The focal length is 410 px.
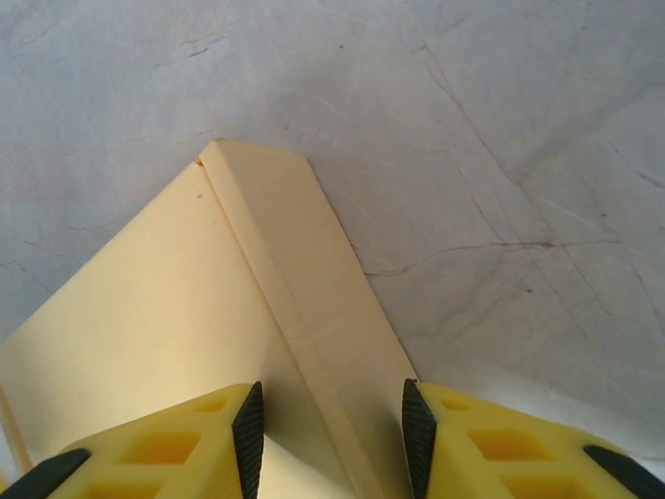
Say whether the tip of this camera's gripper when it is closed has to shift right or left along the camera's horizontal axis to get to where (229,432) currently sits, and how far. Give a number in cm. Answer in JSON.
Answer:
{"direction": "left", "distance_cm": 1.8}

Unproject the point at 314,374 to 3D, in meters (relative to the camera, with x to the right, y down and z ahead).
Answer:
(-0.003, 0.027, 0.088)

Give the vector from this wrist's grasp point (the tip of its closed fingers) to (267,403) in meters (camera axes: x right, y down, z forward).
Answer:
(-0.015, 0.000, 0.001)

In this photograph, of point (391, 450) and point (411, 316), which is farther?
point (411, 316)

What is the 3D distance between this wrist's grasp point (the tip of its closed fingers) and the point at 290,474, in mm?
19

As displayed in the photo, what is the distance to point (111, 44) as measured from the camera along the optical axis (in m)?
0.163

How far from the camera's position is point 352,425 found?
8.7 centimetres

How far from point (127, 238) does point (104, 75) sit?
98 mm

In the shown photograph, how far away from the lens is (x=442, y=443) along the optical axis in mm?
64

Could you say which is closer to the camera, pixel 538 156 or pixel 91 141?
pixel 538 156

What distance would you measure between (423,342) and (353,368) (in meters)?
0.028

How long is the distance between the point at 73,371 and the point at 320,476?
0.094 meters

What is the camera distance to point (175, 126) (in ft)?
0.498

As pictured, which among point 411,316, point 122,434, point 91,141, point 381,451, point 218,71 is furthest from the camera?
point 91,141

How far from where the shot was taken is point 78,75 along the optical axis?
0.177 meters

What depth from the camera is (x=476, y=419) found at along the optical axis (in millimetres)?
71

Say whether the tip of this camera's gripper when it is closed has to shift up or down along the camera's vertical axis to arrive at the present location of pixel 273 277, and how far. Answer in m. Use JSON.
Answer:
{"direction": "up", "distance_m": 0.029}

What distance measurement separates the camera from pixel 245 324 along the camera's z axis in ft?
0.307

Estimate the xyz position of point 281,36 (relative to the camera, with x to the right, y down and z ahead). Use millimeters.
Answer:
(-14, -66, 124)

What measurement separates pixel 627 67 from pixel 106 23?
179 mm

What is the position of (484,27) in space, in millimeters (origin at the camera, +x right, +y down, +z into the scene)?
(38, -53, 97)

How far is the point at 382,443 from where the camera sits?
0.091m

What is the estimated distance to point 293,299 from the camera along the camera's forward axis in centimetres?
9.0

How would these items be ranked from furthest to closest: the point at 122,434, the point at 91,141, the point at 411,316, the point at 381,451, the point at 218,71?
the point at 91,141 → the point at 218,71 → the point at 411,316 → the point at 381,451 → the point at 122,434

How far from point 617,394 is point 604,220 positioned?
0.040 metres

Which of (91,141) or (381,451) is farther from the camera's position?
(91,141)
